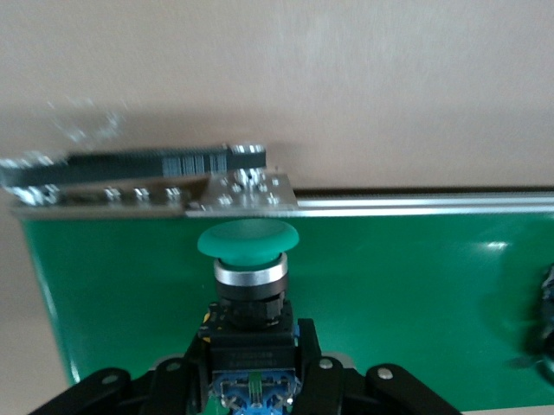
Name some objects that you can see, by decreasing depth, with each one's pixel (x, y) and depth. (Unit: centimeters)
metal bracket: [227, 195], 18.1 cm
black plastic part: [169, 162], 17.0 cm
black plastic part: [254, 315], 12.5 cm
black plastic part: [232, 347], 12.4 cm

